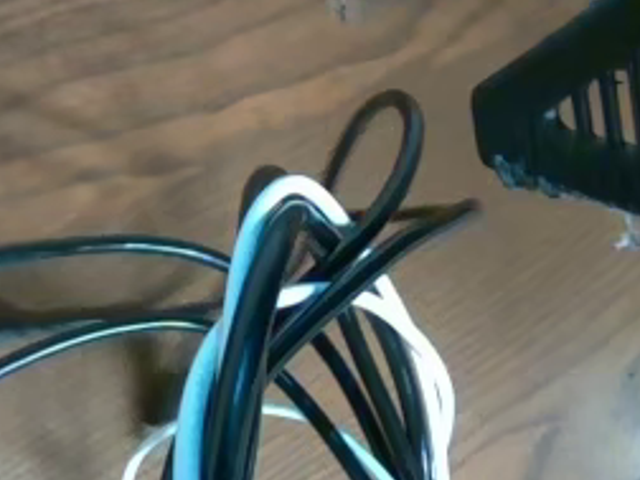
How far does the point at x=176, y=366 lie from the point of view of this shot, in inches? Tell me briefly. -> The camera sees the point at x=176, y=366 at a depth of 12.3 inches.
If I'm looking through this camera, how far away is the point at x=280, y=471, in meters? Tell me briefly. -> In camera coordinates, the point at x=280, y=471 has a depth of 0.328 meters.
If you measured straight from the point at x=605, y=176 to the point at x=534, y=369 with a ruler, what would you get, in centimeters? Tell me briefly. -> The Euclidean distance from the point at x=605, y=176 to the point at x=534, y=369 measures 28.5 centimeters.
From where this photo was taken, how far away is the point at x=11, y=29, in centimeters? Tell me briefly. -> The z-distance from the camera to the point at x=11, y=29 is 30.3 centimeters.
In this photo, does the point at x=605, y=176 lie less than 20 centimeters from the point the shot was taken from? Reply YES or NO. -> YES
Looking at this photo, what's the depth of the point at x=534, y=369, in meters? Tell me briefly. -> The range from the camera to the point at x=534, y=369 is 0.412 meters.
